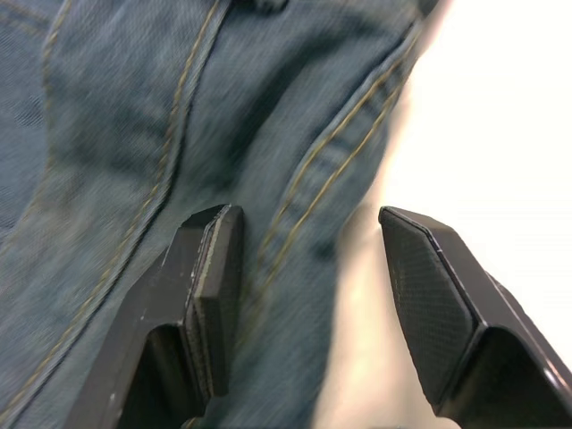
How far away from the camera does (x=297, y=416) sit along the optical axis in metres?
0.078

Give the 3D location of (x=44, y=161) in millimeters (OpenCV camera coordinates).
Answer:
(-71, -16, 103)

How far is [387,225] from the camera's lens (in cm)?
8.9

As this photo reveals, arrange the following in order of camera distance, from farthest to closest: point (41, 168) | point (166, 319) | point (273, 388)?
point (41, 168) > point (273, 388) > point (166, 319)

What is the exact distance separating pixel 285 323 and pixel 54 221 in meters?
0.071

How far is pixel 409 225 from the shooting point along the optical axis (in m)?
0.081

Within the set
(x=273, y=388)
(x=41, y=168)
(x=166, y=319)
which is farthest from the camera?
(x=41, y=168)

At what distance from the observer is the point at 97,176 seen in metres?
0.098

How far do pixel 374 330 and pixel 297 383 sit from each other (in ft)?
0.094

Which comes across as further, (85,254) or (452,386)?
(85,254)

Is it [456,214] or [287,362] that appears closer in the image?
[287,362]

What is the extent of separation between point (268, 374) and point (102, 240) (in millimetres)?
56

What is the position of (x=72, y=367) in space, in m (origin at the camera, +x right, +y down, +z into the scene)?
(-0.051, 0.037, 0.083)

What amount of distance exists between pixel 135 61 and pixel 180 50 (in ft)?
0.038

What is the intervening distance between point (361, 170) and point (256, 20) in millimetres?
47

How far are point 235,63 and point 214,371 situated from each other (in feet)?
0.236

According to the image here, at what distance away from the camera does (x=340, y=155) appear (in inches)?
3.43

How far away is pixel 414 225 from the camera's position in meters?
0.080

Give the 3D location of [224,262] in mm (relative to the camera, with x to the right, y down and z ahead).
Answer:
(-12, 9, 67)

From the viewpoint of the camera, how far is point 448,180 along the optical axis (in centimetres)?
10.9

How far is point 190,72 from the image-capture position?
0.090 m

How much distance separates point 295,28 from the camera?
3.51 inches

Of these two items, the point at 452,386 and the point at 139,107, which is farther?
the point at 139,107
